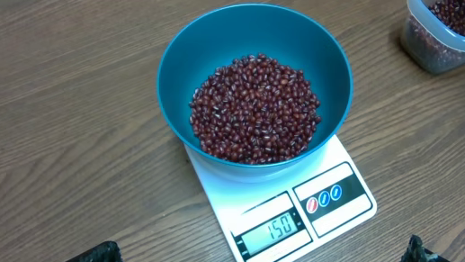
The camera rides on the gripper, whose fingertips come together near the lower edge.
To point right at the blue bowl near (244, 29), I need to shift 23 millimeters left and 57 millimeters up.
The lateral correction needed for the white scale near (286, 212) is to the right.
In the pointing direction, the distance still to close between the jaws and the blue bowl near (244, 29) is 252 millimeters.
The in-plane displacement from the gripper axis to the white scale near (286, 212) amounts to 20 millimeters right and 106 millimeters down.
